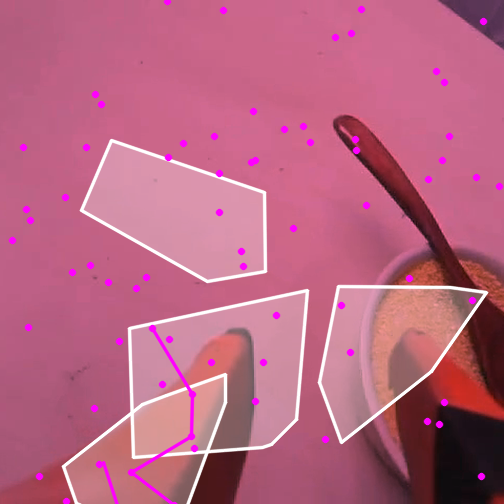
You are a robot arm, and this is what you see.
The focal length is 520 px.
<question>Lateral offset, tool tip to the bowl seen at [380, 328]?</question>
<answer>2.3 cm right.</answer>
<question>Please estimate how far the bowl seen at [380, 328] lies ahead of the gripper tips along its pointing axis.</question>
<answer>9.3 cm.</answer>
